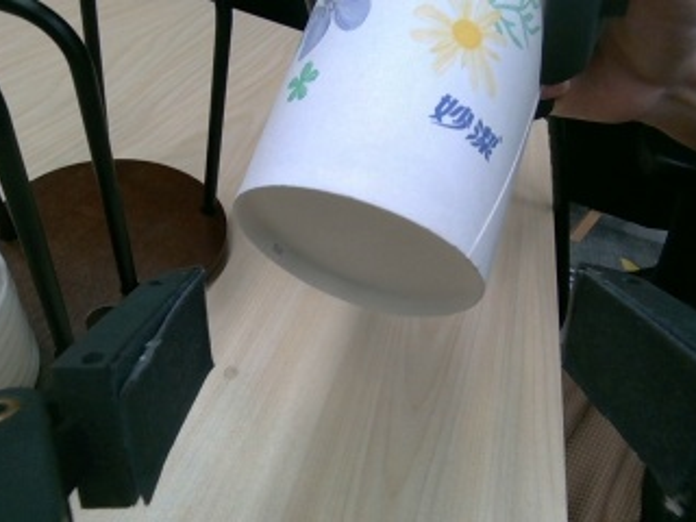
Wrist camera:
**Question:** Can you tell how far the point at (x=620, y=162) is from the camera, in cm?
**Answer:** I'd estimate 128.8 cm.

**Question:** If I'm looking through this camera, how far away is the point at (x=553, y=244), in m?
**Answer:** Its depth is about 0.320 m.

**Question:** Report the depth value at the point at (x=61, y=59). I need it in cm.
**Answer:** Looks like 35.0 cm.

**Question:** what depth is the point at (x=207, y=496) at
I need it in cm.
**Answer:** Estimated at 16.6 cm.

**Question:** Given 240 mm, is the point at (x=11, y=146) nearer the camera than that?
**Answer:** Yes.

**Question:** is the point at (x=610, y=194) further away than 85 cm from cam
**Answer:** Yes.

